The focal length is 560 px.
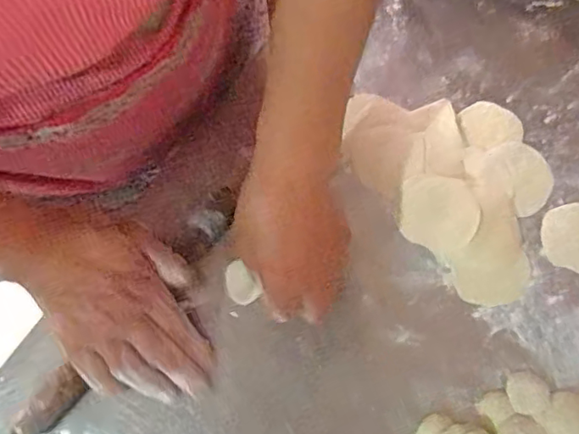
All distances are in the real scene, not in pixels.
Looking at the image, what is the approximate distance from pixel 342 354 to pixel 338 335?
1.6cm

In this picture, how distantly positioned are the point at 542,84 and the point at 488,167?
0.309ft

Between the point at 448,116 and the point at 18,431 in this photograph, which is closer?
the point at 18,431

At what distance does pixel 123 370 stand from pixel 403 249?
0.242 meters

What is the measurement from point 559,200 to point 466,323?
0.134 meters

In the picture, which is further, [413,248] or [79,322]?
[413,248]

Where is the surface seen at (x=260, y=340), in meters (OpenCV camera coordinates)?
(-0.023, 0.105, 0.475)

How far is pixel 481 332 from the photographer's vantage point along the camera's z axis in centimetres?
45.1

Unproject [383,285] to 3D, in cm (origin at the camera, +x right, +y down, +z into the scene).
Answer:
(8.1, 5.8, 47.2)

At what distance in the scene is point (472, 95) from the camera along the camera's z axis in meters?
0.497

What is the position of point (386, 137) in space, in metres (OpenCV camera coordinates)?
(0.085, -0.068, 0.486)

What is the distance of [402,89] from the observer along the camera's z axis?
1.634 ft

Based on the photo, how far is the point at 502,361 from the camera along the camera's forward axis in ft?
1.449

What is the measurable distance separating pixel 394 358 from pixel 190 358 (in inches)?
6.52

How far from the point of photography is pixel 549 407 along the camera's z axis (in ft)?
1.391

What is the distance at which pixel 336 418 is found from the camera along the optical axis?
1.490 feet

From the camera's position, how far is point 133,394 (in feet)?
1.486

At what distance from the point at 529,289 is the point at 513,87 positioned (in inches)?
7.12

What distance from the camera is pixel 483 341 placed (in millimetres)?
449

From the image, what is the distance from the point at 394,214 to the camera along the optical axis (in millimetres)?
476

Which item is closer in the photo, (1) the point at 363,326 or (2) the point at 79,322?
(2) the point at 79,322
